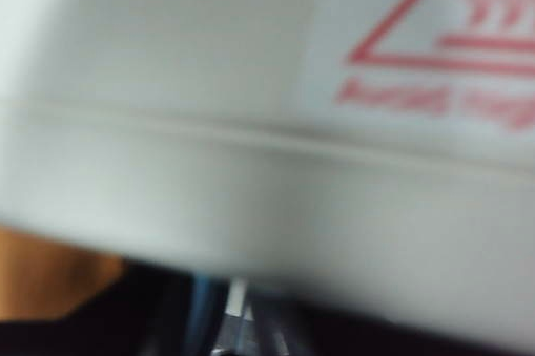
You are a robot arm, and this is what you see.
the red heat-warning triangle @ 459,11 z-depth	9.3 centimetres
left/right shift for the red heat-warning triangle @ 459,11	4.7 centimetres right
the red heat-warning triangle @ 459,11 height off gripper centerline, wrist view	6.2 centimetres up
